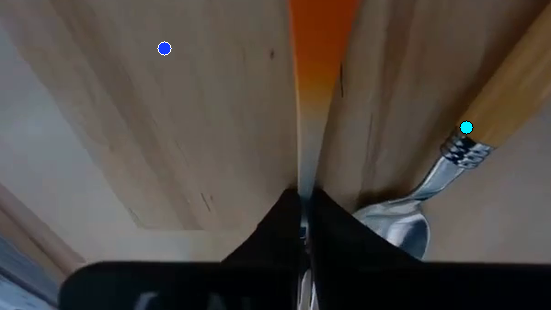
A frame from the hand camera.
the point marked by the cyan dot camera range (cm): 7.8
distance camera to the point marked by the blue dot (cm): 7.2
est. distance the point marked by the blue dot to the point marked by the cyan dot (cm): 8.0
